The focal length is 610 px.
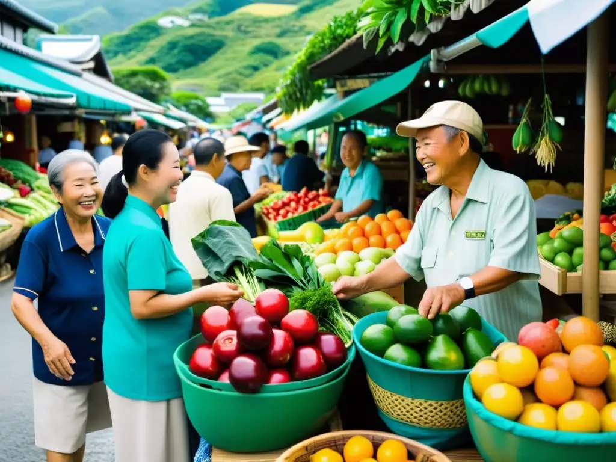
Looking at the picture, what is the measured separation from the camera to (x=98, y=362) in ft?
9.70

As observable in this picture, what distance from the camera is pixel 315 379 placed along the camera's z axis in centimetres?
187

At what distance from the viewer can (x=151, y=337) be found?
2.36 metres

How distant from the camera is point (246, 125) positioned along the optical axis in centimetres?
3597

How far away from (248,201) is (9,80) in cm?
664

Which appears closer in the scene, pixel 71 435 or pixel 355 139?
pixel 71 435

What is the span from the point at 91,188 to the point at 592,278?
2.54 m

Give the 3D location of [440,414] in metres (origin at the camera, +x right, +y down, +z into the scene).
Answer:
(0.38, 0.53, 1.78)

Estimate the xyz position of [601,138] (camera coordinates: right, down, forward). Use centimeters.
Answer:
(141, -45, 292)

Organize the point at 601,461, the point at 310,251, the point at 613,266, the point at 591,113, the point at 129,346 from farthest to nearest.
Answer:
the point at 310,251 → the point at 613,266 → the point at 591,113 → the point at 129,346 → the point at 601,461

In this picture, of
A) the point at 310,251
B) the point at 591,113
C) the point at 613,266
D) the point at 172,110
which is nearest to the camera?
the point at 591,113

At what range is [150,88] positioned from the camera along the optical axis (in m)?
50.7

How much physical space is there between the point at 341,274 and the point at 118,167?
5584mm

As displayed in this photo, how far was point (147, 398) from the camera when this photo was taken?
2.37 m

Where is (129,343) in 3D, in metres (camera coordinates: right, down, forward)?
(-0.69, 0.44, 2.37)

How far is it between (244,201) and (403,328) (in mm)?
4420

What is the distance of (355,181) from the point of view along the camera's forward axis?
620 centimetres

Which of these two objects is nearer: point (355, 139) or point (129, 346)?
point (129, 346)

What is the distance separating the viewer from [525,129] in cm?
407

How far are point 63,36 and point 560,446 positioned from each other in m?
32.0

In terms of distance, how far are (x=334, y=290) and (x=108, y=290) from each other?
92cm

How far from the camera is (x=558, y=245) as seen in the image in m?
3.85
